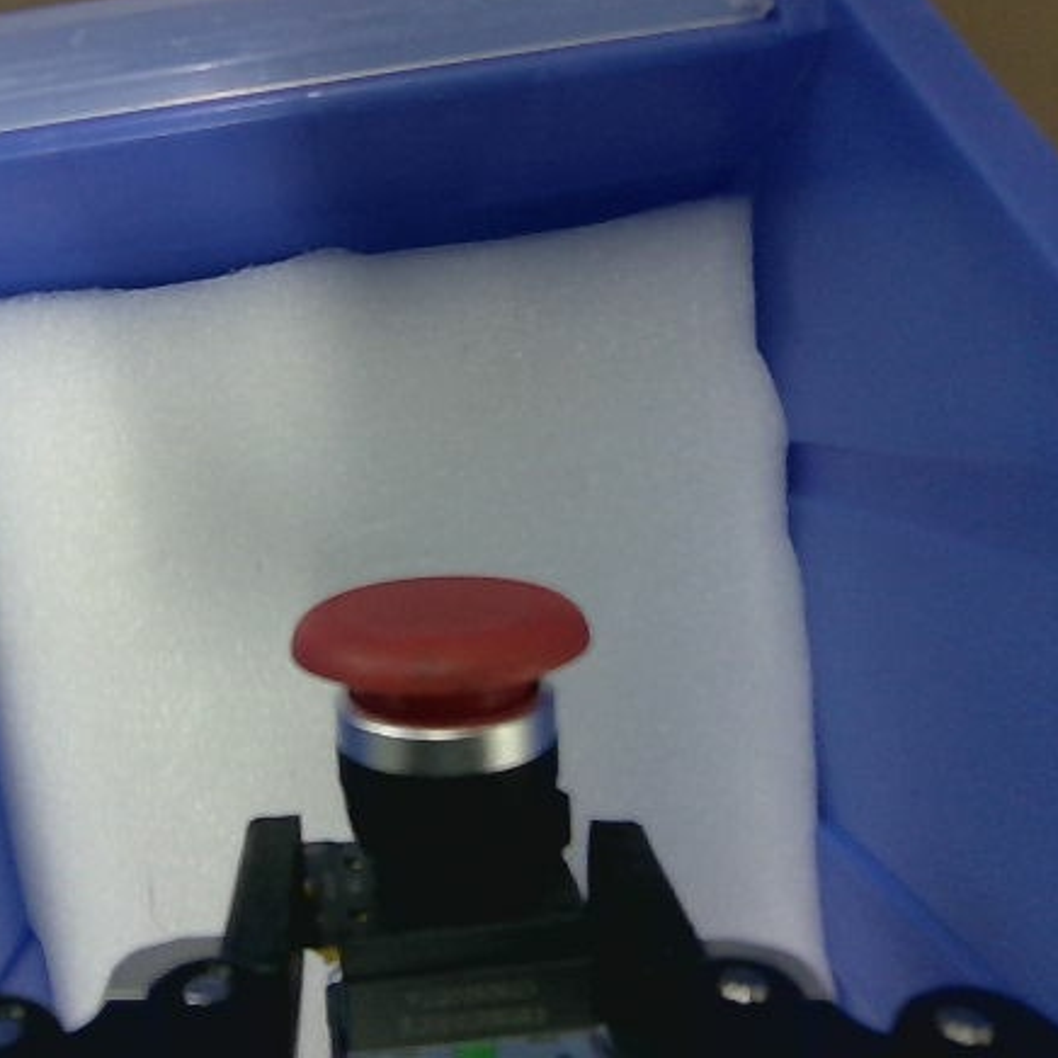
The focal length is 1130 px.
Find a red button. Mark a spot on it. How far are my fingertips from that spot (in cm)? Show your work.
Where the fingertips would meet: at (460, 883), depth ≈ 16.0 cm
Red button: at (428, 651), depth ≈ 13.4 cm
Forward = object depth - fingertip depth = 13.4 - 16.0 = -2.6 cm
Right of the fingertips ≈ -0.6 cm
Down from the fingertips ≈ -3.7 cm
Distance = √(forward² + right² + down²) = √((-2.6)² + (-0.6)² + (-3.7)²) = 4.6 cm
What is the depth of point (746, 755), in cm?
23.9
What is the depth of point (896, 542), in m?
0.192
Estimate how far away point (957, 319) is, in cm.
16.3
